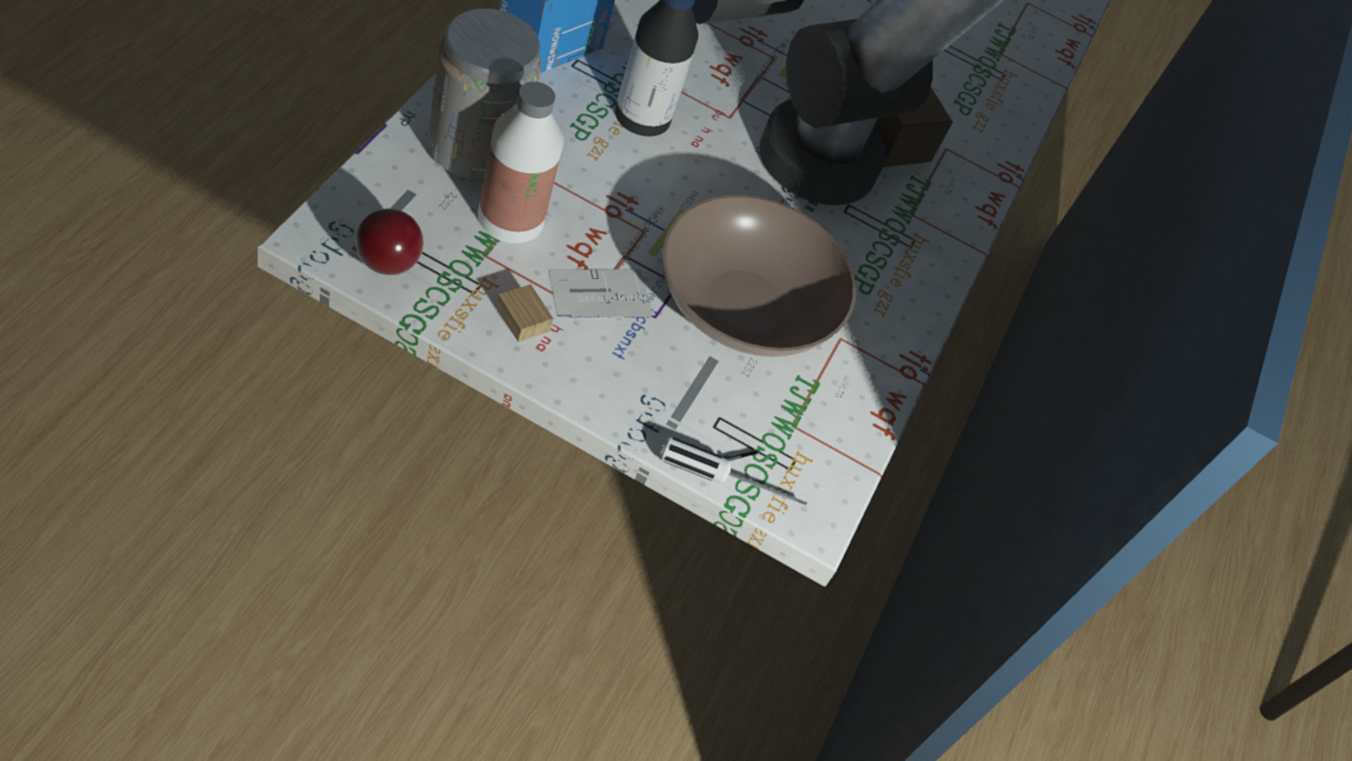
Input: What's the 3D distance the ball seen at (389, 241) to the bowl seen at (758, 275)? Roughly is fine. Reply in plain English.
Output: Roughly 1 ft.
Input: Report the depth value at the spot at (364, 221). Roughly is fine. Reply in plain English.
Output: Estimated at 4 ft.
Input: What's the depth to the card seen at (600, 294)? Roughly is fine. Reply in plain English.
Output: Around 4 ft.
Input: i need the depth for the block seen at (524, 313)
Roughly is fine. Reply in plain English.
Output: It's about 4 ft away.
Input: Work out how far the spot at (530, 709) is from the camera's viewpoint. Roughly is fine. Reply in plain English.
Output: Maybe 6 ft.
Input: which is nearer, the spot at (991, 104) or the ball seen at (389, 241)
Reply in plain English.
Output: The ball seen at (389, 241) is closer.
Input: how far away is the spot at (683, 78) from the camera in this shot
Roughly is fine. Reply in plain English.
Output: That's 4 ft.
Input: Can you tell me which is farther away, the spot at (594, 738) or the bowl seen at (758, 275)? Reply in plain English.
Output: The spot at (594, 738) is further.
